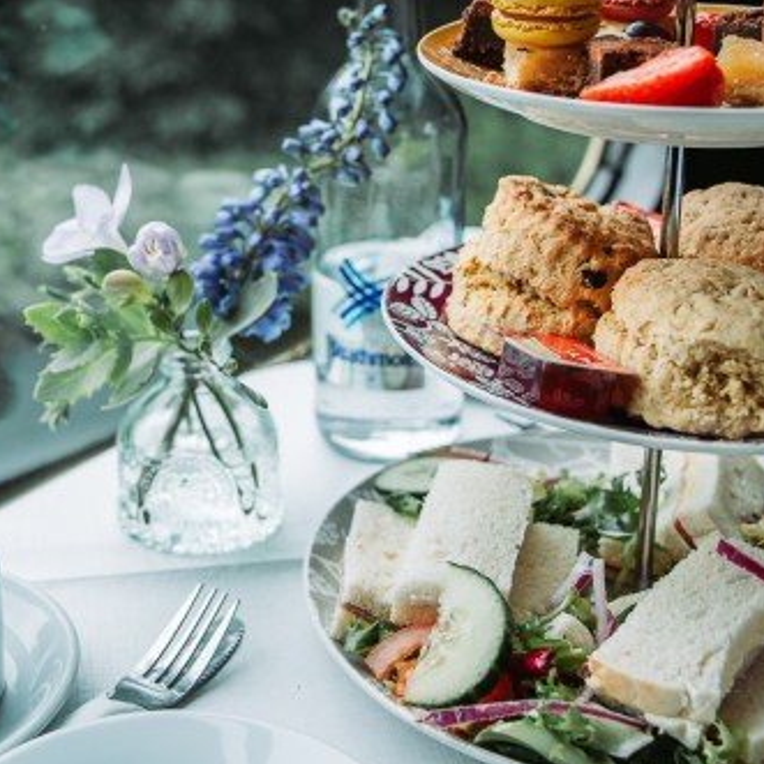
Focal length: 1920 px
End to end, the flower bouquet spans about twenty-four centimetres.
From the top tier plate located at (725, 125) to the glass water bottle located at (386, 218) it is thirty-seven centimetres.
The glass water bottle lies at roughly ninety-eight centimetres from the camera.
